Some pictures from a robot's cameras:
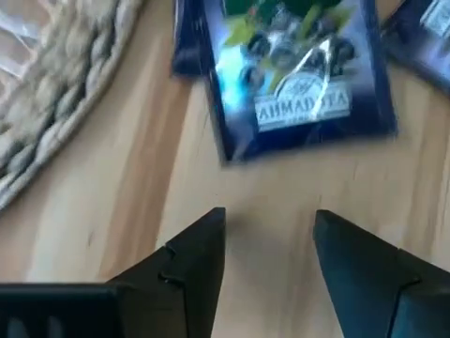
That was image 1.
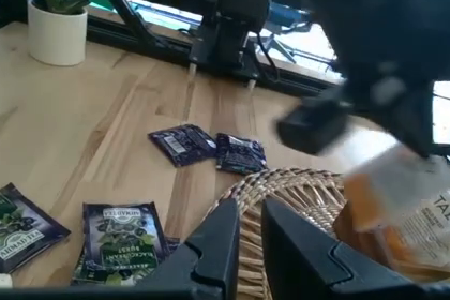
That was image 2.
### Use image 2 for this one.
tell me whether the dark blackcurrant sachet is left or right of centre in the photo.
Left

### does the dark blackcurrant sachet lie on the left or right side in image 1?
Right

